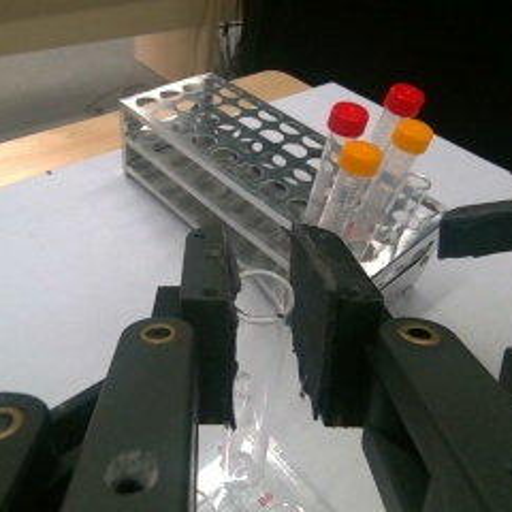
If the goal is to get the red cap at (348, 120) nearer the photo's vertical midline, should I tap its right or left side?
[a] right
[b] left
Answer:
a
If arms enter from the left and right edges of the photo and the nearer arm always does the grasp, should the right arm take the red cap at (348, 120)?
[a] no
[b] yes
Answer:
b
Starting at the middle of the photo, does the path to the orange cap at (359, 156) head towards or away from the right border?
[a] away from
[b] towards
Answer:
b
